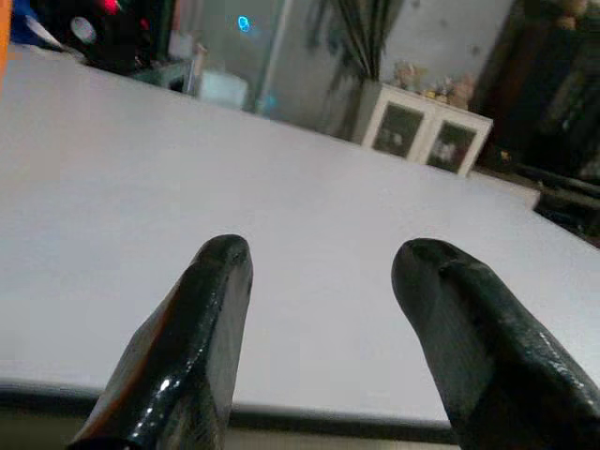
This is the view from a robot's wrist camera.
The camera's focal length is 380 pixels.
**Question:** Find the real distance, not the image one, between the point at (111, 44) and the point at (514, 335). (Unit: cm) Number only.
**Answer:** 119.0

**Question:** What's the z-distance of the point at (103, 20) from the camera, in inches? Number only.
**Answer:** 39.1

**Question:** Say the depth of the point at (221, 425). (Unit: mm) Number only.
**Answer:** 69

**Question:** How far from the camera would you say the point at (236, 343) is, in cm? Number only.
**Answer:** 9.1

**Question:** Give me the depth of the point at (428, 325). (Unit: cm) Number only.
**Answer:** 8.6

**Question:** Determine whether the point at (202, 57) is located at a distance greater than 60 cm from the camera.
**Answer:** Yes.

